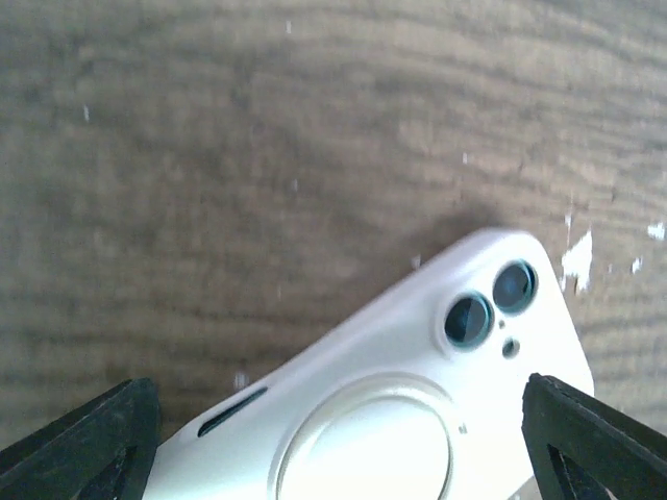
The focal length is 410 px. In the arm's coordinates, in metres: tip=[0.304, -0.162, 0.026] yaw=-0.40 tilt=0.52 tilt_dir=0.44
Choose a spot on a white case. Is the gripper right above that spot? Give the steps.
White case: pixel (386, 411)
Spot straight below the gripper: (319, 380)
Gap right in the image ≈ 0.019 m
Gap up in the image ≈ -0.011 m
Image right, in the arm's axes = (cos(yaw), sin(yaw)) = (cos(-0.40), sin(-0.40)) = (0.921, -0.389)
Image up, in the arm's axes = (-sin(yaw), cos(yaw)) = (0.389, 0.921)
Move = gap right * image right + gap up * image up = 0.019 * (0.921, -0.389) + (-0.011) * (0.389, 0.921) = (0.013, -0.018) m
New position = tip + move = (0.304, -0.162) + (0.013, -0.018) = (0.317, -0.180) m
Distance to move = sqrt(0.013^2 + (-0.018)^2) = 0.022 m
Lined up (within 0.02 m)? 0.022 >= 0.02, so no
